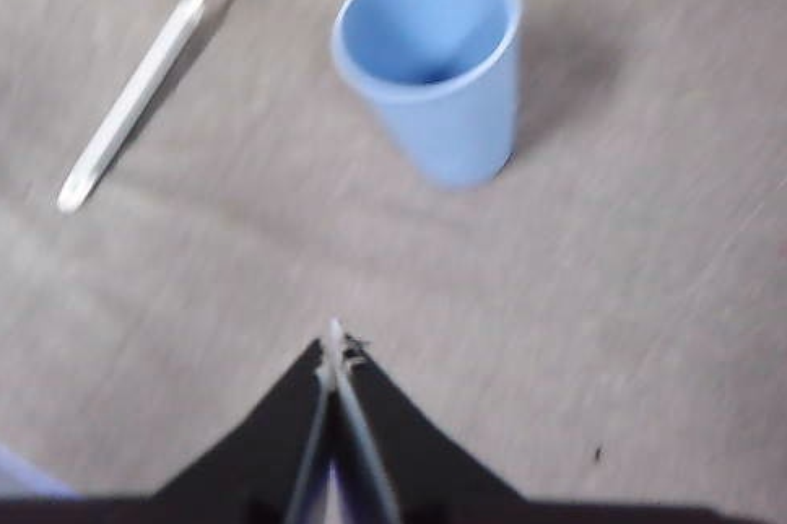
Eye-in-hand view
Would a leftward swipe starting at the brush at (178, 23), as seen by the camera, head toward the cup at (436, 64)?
No
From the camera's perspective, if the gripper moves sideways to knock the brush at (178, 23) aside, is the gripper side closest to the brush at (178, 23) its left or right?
Left
